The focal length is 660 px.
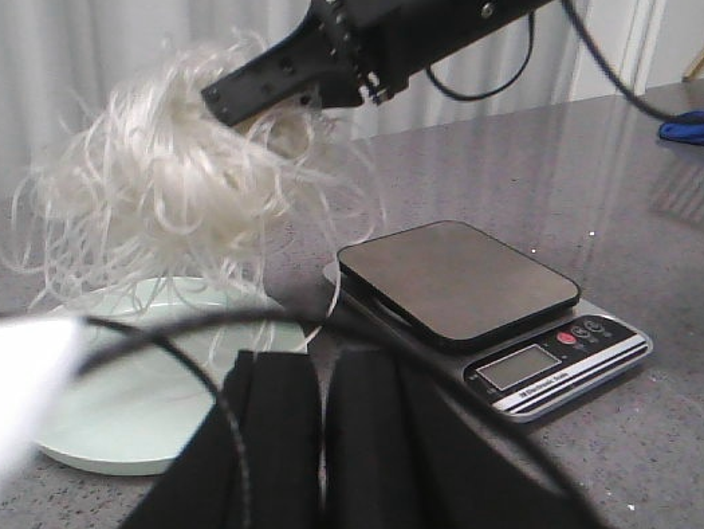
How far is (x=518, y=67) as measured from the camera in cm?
101.7

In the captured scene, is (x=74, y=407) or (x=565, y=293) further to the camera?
(x=565, y=293)

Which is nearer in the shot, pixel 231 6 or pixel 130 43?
pixel 130 43

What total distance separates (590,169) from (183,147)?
62.5 cm

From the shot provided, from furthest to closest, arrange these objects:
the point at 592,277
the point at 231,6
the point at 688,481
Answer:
the point at 231,6
the point at 592,277
the point at 688,481

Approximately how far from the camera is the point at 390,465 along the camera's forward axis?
8.7 cm

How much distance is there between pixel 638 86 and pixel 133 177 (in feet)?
3.44

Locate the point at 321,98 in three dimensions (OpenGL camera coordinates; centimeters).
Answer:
(-1.6, 8.5, -33.6)

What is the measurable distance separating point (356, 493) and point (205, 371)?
329 mm

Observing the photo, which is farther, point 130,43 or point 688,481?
point 130,43

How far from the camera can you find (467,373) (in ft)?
1.33

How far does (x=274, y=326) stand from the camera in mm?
442

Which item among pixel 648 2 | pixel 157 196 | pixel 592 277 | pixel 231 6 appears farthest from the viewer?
pixel 648 2

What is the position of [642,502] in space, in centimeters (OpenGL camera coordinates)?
(15.1, -12.3, -35.4)

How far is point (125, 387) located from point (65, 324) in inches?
10.42

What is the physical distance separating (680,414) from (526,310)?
10.8cm

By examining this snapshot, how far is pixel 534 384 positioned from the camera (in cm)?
40.3

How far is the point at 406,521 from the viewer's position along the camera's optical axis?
78 mm

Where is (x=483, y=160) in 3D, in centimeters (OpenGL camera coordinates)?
(16.4, 13.0, -82.5)

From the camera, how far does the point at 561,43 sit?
1051 mm

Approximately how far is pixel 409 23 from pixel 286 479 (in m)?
0.26

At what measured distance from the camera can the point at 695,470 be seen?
37.7 centimetres

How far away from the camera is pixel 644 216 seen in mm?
689
